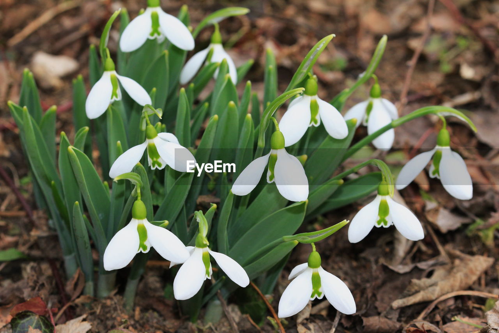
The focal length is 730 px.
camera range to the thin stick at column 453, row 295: 17.2 inches
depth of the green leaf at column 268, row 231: 15.3 inches
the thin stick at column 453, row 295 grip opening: 0.1 inches
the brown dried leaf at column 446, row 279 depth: 17.6 inches
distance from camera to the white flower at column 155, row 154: 14.2 inches
